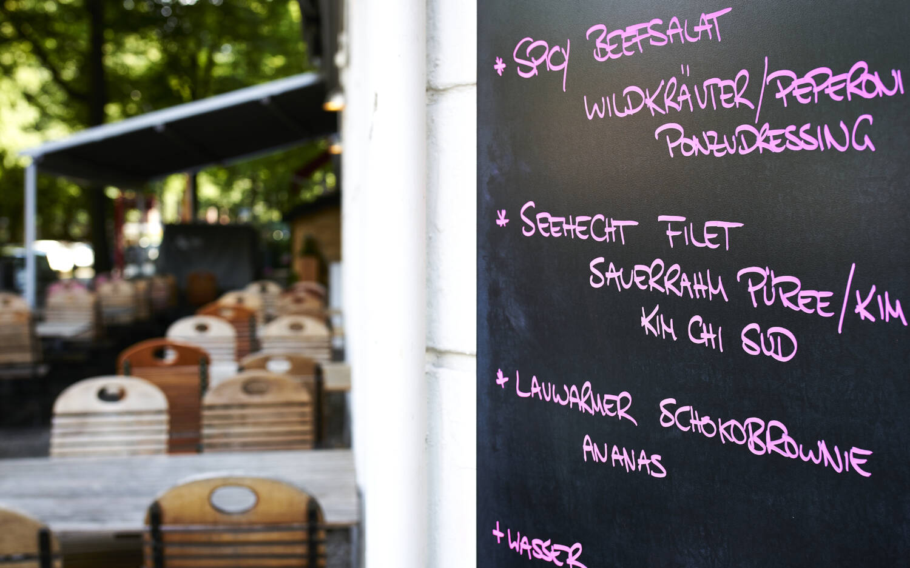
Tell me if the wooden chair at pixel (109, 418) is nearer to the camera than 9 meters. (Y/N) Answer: Y
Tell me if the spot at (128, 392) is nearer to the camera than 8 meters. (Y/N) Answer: Y
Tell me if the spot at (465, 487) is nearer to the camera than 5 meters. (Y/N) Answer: Y
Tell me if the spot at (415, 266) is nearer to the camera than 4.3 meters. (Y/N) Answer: Y
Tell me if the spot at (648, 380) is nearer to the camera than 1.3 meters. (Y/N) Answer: N
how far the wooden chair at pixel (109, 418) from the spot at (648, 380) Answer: ~249.1 centimeters
